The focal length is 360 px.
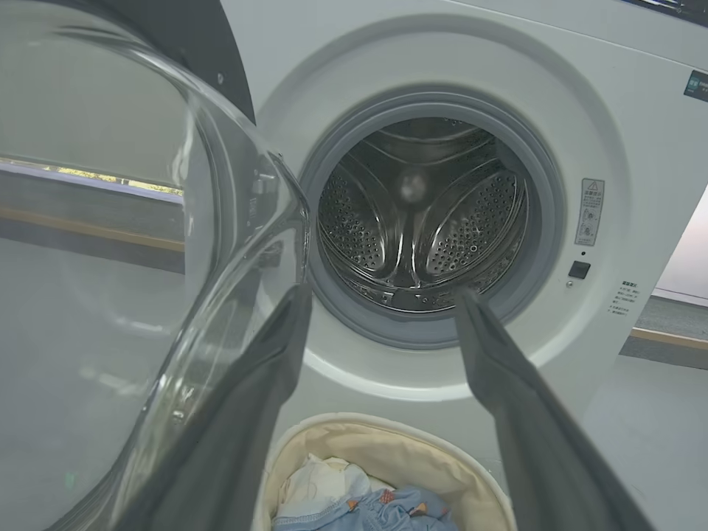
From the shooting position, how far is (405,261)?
829 mm

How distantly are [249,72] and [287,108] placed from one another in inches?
1.96

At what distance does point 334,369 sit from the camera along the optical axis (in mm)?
547

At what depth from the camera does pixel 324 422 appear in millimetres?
530

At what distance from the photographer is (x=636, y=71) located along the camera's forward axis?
1.078 ft

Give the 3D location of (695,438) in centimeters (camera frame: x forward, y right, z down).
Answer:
(85.3, 90.3, 46.3)

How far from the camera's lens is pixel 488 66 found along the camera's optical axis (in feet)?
1.178

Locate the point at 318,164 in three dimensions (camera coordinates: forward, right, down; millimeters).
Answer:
(423, -40, -116)

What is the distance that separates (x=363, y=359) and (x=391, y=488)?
196 mm

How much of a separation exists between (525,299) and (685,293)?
1.569m

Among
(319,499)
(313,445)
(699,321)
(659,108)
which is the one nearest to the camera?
(659,108)

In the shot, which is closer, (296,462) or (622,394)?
(296,462)

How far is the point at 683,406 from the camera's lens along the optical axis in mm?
961

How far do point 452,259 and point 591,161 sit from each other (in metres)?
0.424

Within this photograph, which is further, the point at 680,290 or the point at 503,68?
the point at 680,290

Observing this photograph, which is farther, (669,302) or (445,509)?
(669,302)

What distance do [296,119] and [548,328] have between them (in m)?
0.420

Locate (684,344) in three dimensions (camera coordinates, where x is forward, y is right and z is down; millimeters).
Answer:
(1121, 1132, 274)

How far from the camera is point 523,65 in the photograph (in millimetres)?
353

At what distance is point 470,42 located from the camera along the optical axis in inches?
13.81

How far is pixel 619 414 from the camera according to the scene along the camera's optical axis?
91.0 centimetres

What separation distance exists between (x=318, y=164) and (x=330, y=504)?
0.395 metres

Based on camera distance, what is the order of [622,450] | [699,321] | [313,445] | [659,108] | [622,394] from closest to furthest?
1. [659,108]
2. [313,445]
3. [622,450]
4. [622,394]
5. [699,321]
